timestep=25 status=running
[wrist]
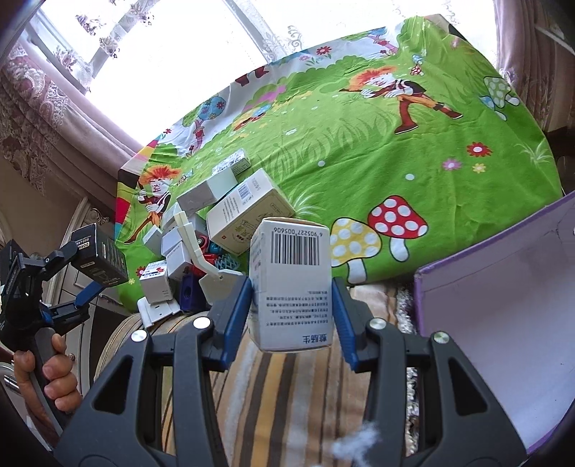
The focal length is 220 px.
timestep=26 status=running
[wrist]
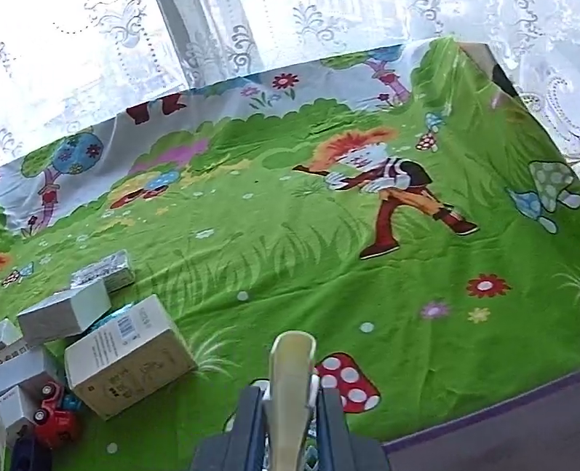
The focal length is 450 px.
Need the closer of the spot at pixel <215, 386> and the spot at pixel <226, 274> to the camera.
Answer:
The spot at pixel <215, 386>.
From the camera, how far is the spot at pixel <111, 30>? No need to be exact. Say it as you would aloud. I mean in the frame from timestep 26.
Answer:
Seventy-four centimetres.
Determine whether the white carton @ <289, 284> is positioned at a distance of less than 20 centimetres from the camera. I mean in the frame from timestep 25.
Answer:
Yes.
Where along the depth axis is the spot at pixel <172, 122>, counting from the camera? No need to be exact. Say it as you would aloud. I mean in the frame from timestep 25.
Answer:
Seventy centimetres.
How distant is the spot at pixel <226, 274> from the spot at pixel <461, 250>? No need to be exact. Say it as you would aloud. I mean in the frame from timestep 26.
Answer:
Twenty-two centimetres.
